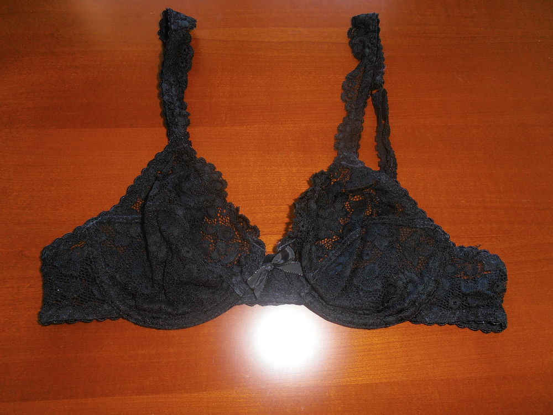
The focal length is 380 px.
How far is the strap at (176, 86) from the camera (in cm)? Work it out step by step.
Opposite edges: (178, 11), (171, 145)
True span: about 13.8 cm
Span in pixels = sqrt((178 - 171)^2 + (145 - 11)^2) = 134 px
Distance from the camera = focal length * true span / span in pixels = 380 * 13.8 / 134 = 39.1 cm
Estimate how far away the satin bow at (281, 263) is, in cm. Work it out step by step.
Opposite edges: (247, 284), (295, 259)
True span: about 4.5 cm
Span in pixels = sqrt((295 - 247)^2 + (284 - 259)^2) = 54 px
Distance from the camera = focal length * true span / span in pixels = 380 * 4.5 / 54 = 31.7 cm
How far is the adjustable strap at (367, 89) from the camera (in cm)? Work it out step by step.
Opposite edges: (365, 13), (384, 174)
True span: about 16.3 cm
Span in pixels = sqrt((384 - 365)^2 + (174 - 13)^2) = 162 px
Distance from the camera = focal length * true span / span in pixels = 380 * 16.3 / 162 = 38.2 cm
